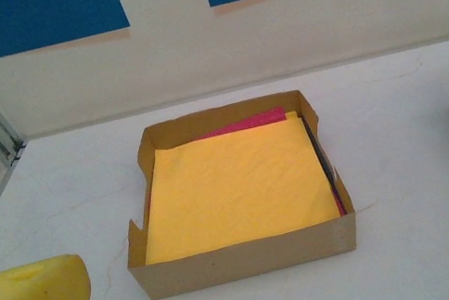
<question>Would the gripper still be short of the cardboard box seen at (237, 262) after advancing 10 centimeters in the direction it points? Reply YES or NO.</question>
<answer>YES</answer>
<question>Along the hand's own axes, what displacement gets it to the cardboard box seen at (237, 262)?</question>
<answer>It's 2.6 centimeters left, 17.0 centimeters down and 17.6 centimeters forward.</answer>
